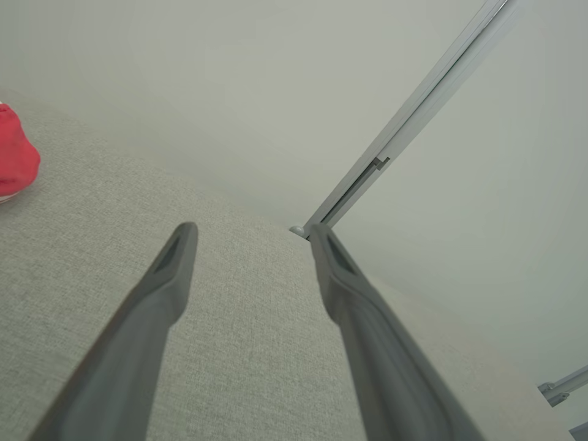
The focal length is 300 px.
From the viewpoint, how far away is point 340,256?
3.50 inches

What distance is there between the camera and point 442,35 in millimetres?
588

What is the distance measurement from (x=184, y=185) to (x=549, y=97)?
0.755m

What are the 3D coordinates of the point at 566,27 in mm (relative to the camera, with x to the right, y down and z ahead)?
(523, -370, 581)

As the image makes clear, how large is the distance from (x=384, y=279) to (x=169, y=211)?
0.717 meters

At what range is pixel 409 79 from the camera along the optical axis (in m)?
0.628

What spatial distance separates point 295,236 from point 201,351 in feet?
0.888

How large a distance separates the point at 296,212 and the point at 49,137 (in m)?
0.558

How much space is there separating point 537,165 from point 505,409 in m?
0.552

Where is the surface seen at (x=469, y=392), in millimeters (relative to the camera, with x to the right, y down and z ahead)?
(223, 220, 401)

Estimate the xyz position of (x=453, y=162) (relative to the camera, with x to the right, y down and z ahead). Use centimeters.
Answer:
(36.5, -13.4, 71.7)

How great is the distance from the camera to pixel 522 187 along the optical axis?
748 mm

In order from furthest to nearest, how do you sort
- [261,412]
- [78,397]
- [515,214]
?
[515,214] > [261,412] > [78,397]

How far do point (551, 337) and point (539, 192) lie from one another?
0.548 metres

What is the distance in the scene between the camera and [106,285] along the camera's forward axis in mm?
212

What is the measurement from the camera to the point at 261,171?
2.363 feet

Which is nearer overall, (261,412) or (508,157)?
(261,412)

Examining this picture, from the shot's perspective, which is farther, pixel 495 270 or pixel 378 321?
pixel 495 270

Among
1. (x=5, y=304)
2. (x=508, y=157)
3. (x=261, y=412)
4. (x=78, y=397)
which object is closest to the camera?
(x=78, y=397)

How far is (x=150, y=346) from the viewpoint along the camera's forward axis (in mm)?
67

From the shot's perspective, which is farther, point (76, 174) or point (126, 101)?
point (126, 101)

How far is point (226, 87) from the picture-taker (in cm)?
62.4

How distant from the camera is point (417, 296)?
921mm
